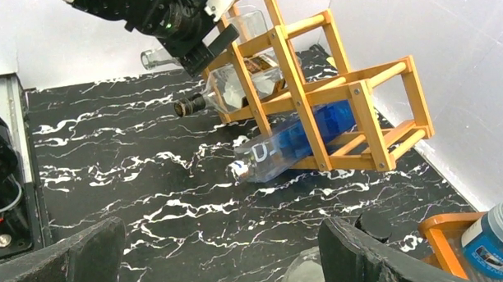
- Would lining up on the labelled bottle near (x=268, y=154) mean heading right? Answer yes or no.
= yes
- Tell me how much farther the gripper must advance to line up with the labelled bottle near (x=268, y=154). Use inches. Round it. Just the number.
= 12
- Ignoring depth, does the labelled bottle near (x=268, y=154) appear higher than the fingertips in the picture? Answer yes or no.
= yes
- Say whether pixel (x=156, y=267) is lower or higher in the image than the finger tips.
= lower
